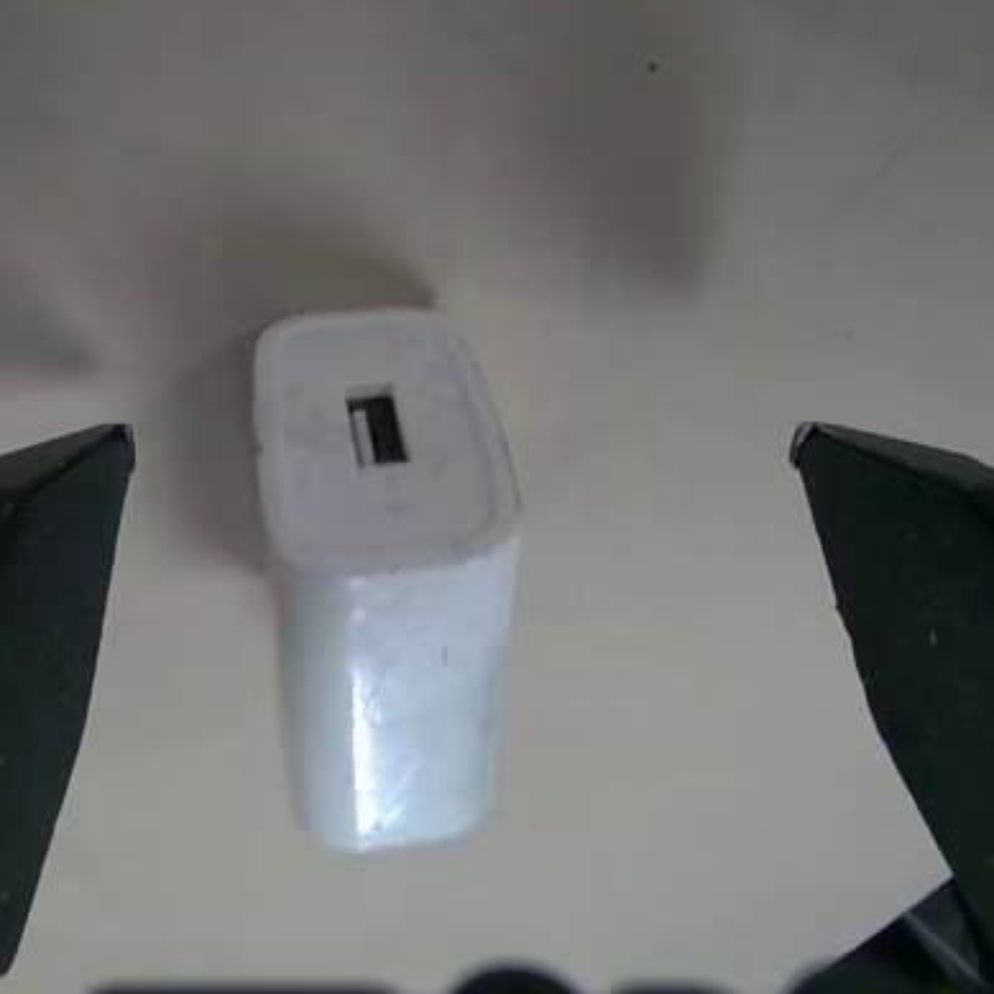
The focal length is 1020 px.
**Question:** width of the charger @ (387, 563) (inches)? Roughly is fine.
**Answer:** About 1 in, judging by the image.

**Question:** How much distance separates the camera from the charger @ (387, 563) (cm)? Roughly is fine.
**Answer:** Approximately 9 cm.

